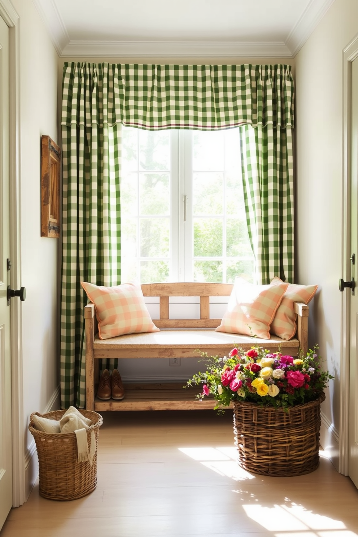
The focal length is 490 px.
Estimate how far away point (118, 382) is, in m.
3.236
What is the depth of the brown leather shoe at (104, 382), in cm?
325.0
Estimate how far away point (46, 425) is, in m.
2.336
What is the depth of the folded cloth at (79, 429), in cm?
231.6
